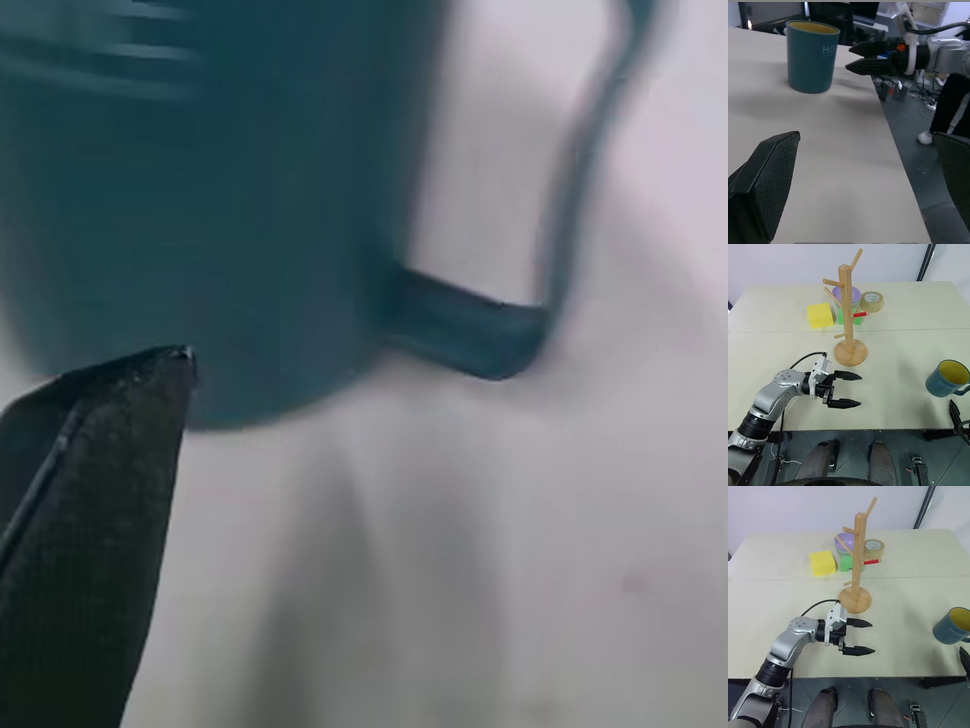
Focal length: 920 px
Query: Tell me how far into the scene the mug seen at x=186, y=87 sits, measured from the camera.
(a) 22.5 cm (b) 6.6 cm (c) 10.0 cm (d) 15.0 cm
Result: c
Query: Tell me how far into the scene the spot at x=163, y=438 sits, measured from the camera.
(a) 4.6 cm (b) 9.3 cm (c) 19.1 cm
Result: b
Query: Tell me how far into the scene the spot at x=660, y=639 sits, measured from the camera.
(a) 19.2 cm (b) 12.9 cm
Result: b
